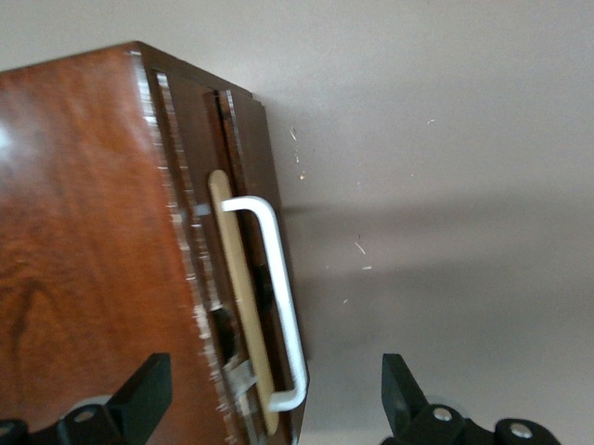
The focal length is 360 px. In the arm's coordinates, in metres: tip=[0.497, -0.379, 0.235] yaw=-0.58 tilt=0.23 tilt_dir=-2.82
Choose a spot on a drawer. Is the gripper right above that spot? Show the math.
Drawer: pixel (243, 278)
Going straight down, the gripper lands at: (321, 225)
Offset right in the picture ≈ -0.039 m
Offset up in the picture ≈ 0.005 m (measured parallel to the ground, though from here the point appears below the landing spot)
Picture right, in the arm's axes = (cos(yaw), sin(yaw)) = (cos(-0.58), sin(-0.58)) = (0.836, -0.548)
Picture up, in the arm's axes = (-sin(yaw), cos(yaw)) = (0.548, 0.836)
Move = offset right × picture right + offset up × picture up = -0.039 × (0.836, -0.548) + 0.005 × (0.548, 0.836) = (-0.030, 0.026) m
Target = tip + move = (0.497, -0.379) + (-0.030, 0.026) = (0.467, -0.353) m
Length of the move = √((-0.030)² + 0.026²) = 0.040 m
Lined up (within 0.02 m)? 0.040 ≥ 0.02, so no
